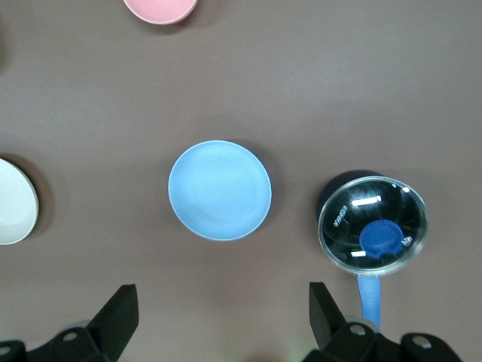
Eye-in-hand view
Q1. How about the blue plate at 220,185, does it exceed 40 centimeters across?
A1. No.

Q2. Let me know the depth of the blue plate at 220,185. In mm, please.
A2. About 574 millimeters from the camera.

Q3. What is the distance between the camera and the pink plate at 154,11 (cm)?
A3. Depth: 49.8 centimeters.

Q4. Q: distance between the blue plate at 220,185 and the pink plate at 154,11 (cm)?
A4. The distance is about 32.7 centimeters.

